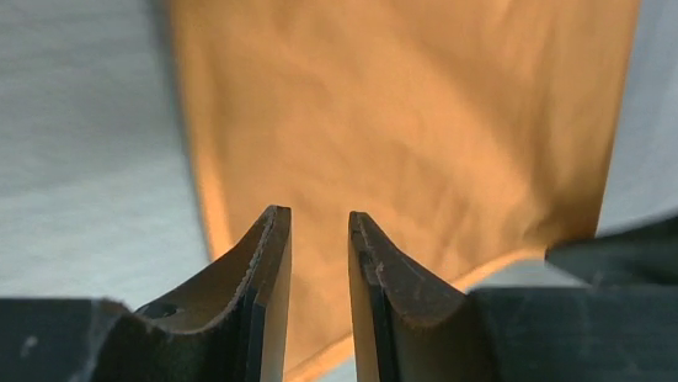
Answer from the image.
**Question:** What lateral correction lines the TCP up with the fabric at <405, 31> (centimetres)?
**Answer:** 3.7 centimetres right

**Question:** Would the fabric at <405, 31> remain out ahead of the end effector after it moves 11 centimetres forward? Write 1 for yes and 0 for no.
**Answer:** 0

